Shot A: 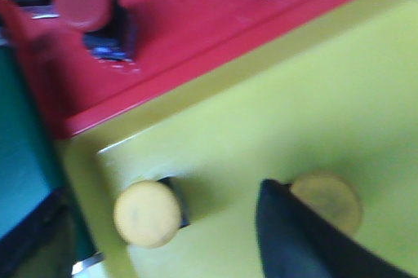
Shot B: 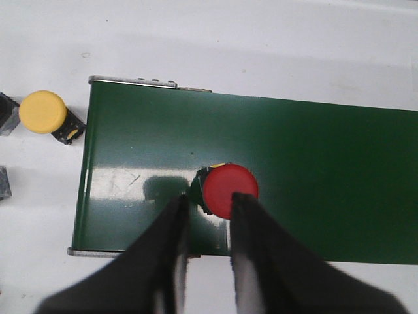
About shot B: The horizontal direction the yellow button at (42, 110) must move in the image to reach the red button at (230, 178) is right.
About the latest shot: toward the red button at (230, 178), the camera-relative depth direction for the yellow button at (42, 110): closer
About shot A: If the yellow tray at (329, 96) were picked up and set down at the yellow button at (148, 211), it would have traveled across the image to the left.
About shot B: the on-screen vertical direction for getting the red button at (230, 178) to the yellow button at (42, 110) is up
